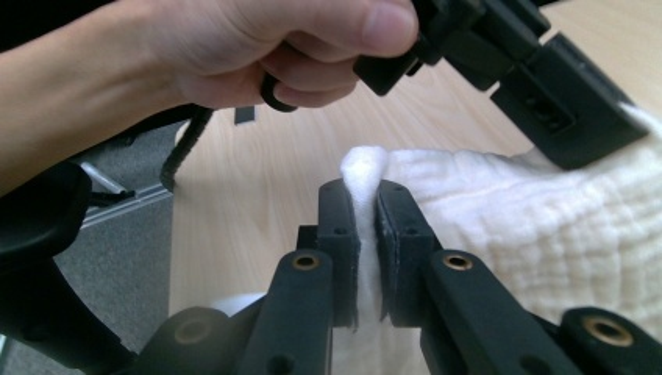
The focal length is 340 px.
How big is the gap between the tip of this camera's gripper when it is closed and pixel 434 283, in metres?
0.051

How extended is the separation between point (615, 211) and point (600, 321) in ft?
0.186

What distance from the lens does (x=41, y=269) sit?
11.25 inches

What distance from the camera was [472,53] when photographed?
0.344ft

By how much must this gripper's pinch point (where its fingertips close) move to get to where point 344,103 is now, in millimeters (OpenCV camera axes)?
(5, -87, 218)

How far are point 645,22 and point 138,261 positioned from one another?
123.2 cm

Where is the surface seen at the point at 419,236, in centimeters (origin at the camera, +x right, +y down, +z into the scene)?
(1.9, 1.1, 7.3)

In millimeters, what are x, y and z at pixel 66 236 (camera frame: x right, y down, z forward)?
(-182, 34, 232)

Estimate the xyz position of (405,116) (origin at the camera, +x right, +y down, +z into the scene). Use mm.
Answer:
(67, -63, 304)

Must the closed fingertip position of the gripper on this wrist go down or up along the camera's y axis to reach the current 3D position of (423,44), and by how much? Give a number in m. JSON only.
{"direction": "up", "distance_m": 0.051}

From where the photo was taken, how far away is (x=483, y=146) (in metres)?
0.265

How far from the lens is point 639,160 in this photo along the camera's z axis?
0.091m

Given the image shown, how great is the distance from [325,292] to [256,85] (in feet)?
0.458

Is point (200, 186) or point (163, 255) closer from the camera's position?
point (200, 186)

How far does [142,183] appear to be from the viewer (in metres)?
1.290

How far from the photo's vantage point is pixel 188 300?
0.223m

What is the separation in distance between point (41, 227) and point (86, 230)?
3.863ft

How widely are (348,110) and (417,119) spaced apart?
6.6cm

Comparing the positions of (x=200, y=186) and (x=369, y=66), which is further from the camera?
(x=200, y=186)

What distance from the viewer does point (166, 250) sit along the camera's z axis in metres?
1.070

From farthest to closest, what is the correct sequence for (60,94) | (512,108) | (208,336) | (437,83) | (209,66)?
(437,83) > (60,94) > (209,66) > (512,108) > (208,336)

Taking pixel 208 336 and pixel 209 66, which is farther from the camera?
pixel 209 66

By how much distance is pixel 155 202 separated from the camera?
1.214 metres

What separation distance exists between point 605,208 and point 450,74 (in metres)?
0.269

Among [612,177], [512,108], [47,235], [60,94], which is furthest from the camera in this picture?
[47,235]

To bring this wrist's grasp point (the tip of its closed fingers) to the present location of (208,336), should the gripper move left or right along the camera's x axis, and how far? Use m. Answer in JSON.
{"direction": "left", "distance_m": 0.028}

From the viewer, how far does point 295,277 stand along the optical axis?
0.064 meters
